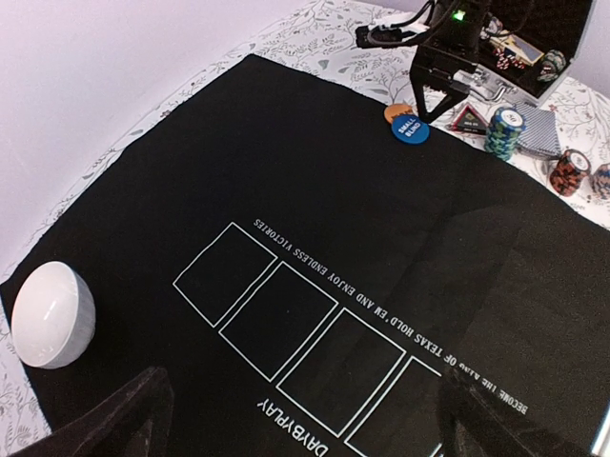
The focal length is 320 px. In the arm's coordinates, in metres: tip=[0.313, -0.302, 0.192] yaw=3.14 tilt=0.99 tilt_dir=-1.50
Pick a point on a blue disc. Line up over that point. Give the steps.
Blue disc: at (410, 129)
Where the gripper would land: (329, 395)
Gap right in the picture ≈ 0.117 m
Gap up in the picture ≈ 0.292 m
Picture right, in the arm's axes = (cos(yaw), sin(yaw)) = (cos(3.14), sin(3.14)) = (-1.000, 0.002)
Picture up, in the arm's axes = (-sin(yaw), cos(yaw)) = (-0.002, -1.000)
Move = gap right × picture right + gap up × picture up = 0.117 × (-1.000, 0.002) + 0.292 × (-0.002, -1.000) = (-0.118, -0.292) m
Goal = tip + move = (0.313, -0.302) + (-0.118, -0.292) = (0.195, -0.594) m
Length of the move = √((-0.118)² + (-0.292)²) = 0.315 m
Already lined up (within 0.02 m)? 0.315 ≥ 0.02, so no
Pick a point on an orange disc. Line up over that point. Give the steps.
Orange disc: at (396, 109)
Where the gripper would land: (329, 395)
Gap right in the picture ≈ 0.108 m
Gap up in the picture ≈ 0.335 m
Picture right, in the arm's axes = (cos(yaw), sin(yaw)) = (cos(3.14), sin(3.14)) = (-1.000, 0.002)
Picture up, in the arm's axes = (-sin(yaw), cos(yaw)) = (-0.002, -1.000)
Move = gap right × picture right + gap up × picture up = 0.108 × (-1.000, 0.002) + 0.335 × (-0.002, -1.000) = (-0.109, -0.335) m
Goal = tip + move = (0.313, -0.302) + (-0.109, -0.335) = (0.204, -0.637) m
Length of the move = √((-0.109)² + (-0.335)²) = 0.352 m
Already lined up (within 0.02 m)? 0.352 ≥ 0.02, so no
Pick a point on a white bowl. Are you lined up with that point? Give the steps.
White bowl: at (53, 313)
Where the gripper would land: (329, 395)
Gap right in the picture ≈ -0.312 m
Gap up in the picture ≈ 0.059 m
Picture right, in the arm's axes = (cos(yaw), sin(yaw)) = (cos(3.14), sin(3.14)) = (-1.000, 0.002)
Picture up, in the arm's axes = (-sin(yaw), cos(yaw)) = (-0.002, -1.000)
Move = gap right × picture right + gap up × picture up = -0.312 × (-1.000, 0.002) + 0.059 × (-0.002, -1.000) = (0.312, -0.060) m
Goal = tip + move = (0.313, -0.302) + (0.312, -0.060) = (0.625, -0.362) m
Length of the move = √(0.312² + (-0.060)²) = 0.318 m
Lined up (within 0.02 m)? 0.318 ≥ 0.02, so no
